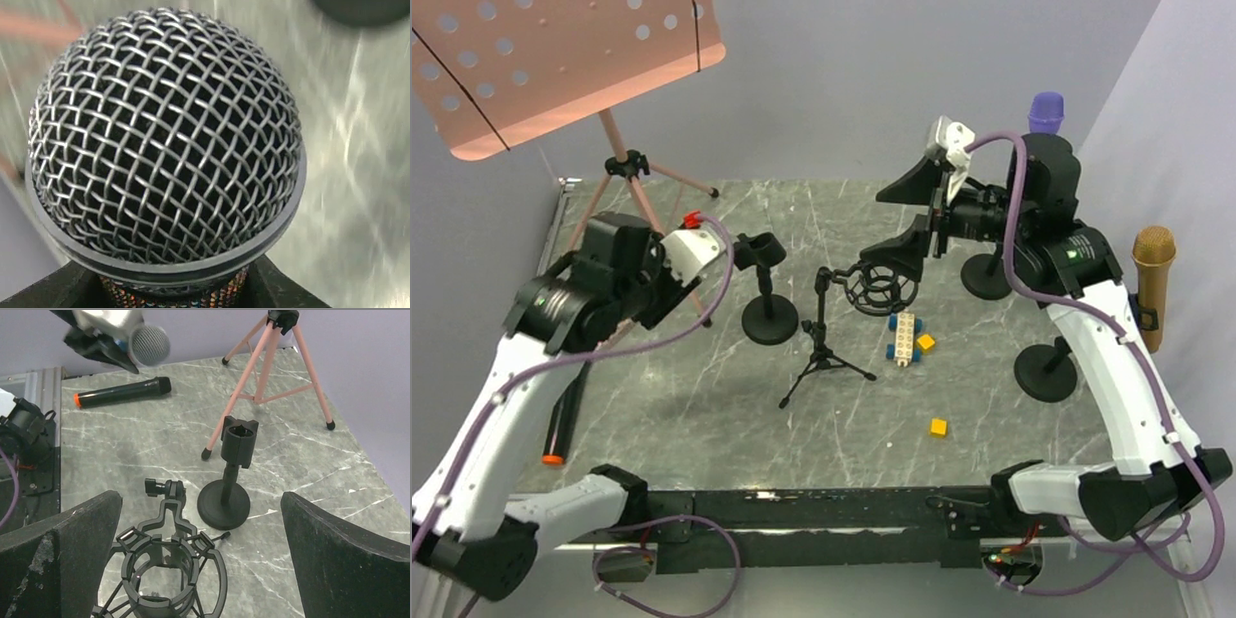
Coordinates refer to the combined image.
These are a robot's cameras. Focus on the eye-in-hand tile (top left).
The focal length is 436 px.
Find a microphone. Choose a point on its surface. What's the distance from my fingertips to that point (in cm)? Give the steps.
Where the fingertips would meet: at (181, 241), depth ~ 14.9 cm
Microphone: at (165, 147), depth ~ 7.0 cm
Ahead = object depth - fingertip depth = 7.0 - 14.9 = -7.9 cm
Right of the fingertips ~ 0.0 cm
Down from the fingertips ~ -2.4 cm
Total distance = sqrt(ahead**2 + right**2 + down**2) = sqrt((-7.9)**2 + 0.0**2 + (-2.4)**2) = 8.3 cm
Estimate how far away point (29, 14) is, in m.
0.524
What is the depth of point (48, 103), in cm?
7.7
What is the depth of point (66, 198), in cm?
7.6
